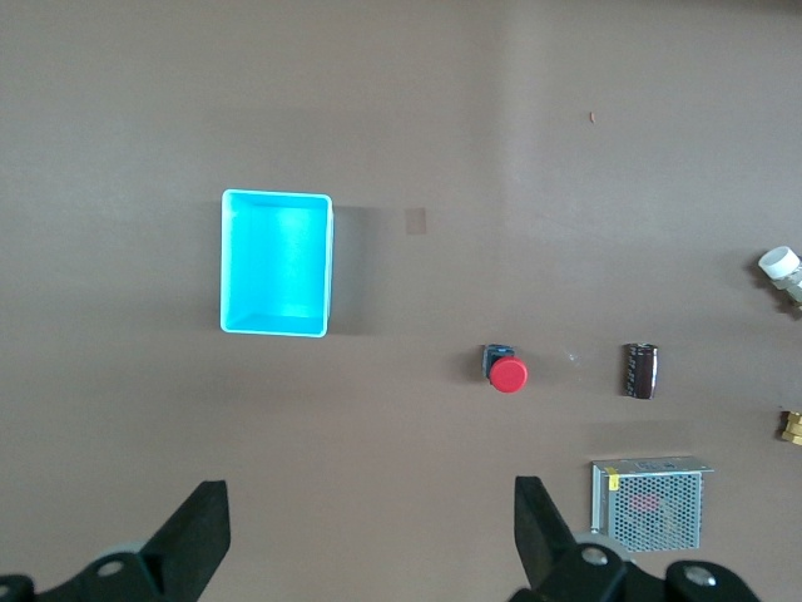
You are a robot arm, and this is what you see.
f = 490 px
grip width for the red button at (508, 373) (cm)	3.9
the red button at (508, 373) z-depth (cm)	50.0
